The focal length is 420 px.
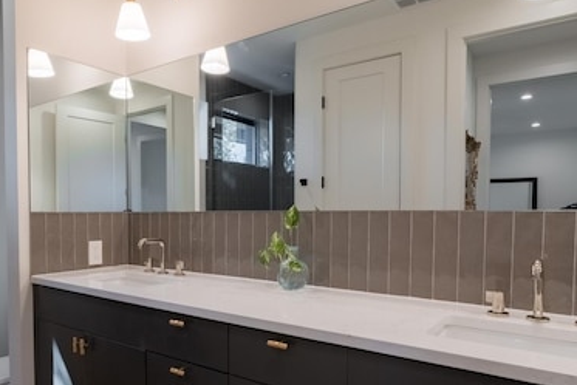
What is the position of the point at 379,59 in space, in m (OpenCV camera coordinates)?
(0.33, -0.49, 1.64)

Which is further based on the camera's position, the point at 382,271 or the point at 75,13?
the point at 75,13

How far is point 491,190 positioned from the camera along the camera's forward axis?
143 centimetres

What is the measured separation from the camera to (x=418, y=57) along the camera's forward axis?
1569 millimetres

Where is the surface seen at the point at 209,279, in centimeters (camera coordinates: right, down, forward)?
(-39, 42, 198)

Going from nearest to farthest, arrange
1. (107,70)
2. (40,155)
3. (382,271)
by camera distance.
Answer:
(382,271), (40,155), (107,70)

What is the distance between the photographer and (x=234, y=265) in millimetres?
1970

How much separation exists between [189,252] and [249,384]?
42.1 inches

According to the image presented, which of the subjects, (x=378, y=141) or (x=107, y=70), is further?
(x=107, y=70)

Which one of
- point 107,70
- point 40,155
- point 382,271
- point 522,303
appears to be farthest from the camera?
point 107,70

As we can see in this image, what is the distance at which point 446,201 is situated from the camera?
148 centimetres

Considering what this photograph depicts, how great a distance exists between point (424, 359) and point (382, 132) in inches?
35.8

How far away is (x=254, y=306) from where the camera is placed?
133 cm

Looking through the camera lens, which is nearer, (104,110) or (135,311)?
(135,311)

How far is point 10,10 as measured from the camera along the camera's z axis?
187 cm

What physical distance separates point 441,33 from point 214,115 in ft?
3.52

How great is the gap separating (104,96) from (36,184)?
663mm

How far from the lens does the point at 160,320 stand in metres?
1.39

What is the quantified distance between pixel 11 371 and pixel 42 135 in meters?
1.15

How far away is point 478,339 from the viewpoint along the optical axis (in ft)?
4.17

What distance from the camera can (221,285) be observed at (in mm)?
1812

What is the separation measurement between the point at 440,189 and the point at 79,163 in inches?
69.1

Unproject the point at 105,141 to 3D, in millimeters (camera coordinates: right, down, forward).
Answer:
(-1048, -288, 2320)
